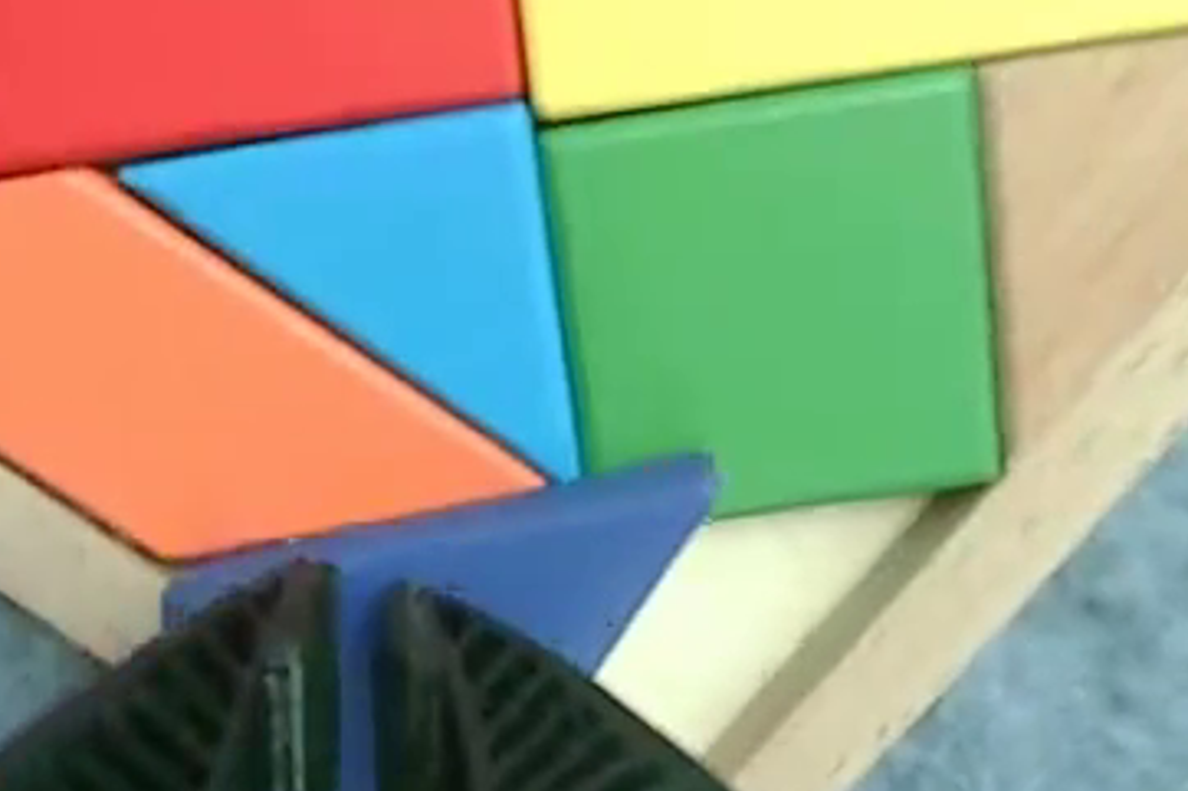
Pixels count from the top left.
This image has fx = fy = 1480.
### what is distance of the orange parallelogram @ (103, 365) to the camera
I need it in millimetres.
127 mm

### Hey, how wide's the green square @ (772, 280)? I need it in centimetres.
3 cm

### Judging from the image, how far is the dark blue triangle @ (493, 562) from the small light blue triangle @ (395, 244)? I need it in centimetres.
3 cm

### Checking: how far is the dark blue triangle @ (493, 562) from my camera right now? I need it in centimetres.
13 cm

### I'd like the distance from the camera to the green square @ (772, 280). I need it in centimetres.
12 cm

